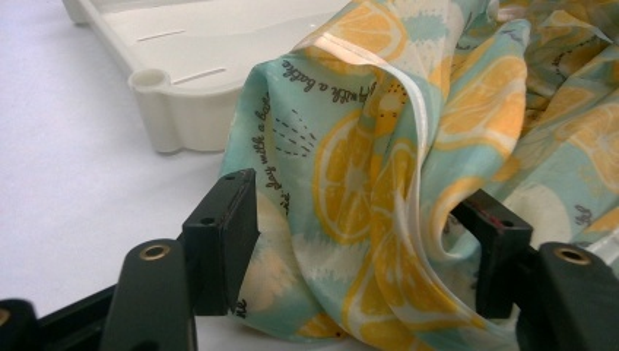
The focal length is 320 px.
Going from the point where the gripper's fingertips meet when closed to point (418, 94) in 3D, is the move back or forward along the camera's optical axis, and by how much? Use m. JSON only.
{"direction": "back", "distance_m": 0.032}

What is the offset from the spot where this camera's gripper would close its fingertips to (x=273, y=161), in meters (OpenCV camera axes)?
(-0.023, -0.013, 0.003)

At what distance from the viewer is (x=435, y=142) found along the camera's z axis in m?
0.08

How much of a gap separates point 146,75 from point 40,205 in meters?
0.07

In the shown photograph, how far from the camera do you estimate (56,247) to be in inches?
4.69

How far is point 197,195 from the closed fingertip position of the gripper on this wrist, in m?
0.07

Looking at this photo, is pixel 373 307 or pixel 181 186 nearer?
pixel 373 307

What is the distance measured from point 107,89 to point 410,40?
0.17m

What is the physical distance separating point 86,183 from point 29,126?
0.183 ft

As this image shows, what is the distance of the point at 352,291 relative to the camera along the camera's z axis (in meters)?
0.10

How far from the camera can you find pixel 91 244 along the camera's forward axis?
0.398ft

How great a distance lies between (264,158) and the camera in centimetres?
11.7

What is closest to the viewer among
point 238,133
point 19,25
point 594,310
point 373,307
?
point 594,310

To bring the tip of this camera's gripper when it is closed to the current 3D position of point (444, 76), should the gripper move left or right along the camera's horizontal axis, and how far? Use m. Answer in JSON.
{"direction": "right", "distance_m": 0.031}

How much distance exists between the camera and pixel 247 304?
97 mm

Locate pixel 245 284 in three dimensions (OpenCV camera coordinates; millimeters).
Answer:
(-20, 34, 98)

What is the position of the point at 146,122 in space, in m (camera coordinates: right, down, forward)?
(-0.072, -0.024, 0.140)

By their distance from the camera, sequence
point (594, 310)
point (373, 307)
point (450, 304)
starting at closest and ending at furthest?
point (594, 310), point (450, 304), point (373, 307)

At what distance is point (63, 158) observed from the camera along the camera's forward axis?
0.486 ft

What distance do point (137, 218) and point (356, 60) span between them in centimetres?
10.6

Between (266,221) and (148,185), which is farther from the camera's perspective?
(148,185)

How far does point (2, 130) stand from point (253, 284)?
0.16 m

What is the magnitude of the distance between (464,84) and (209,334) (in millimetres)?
115

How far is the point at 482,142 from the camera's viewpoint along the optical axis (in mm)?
71

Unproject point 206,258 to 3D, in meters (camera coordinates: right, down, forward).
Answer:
(-0.022, 0.018, 0.068)

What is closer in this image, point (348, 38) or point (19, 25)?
point (348, 38)

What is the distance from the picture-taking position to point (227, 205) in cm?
7.6
